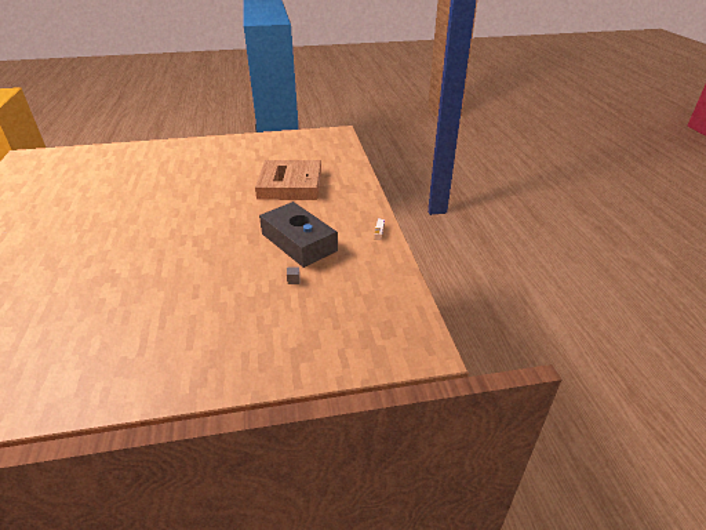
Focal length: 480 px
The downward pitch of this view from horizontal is 38 deg.
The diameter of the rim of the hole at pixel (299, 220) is 4.1 cm.
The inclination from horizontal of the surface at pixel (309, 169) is 0 deg.
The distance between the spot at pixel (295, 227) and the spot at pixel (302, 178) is 22.3 cm.
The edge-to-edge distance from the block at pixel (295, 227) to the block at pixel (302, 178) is 8.4 cm.
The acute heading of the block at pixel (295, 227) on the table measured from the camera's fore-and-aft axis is 40 deg.
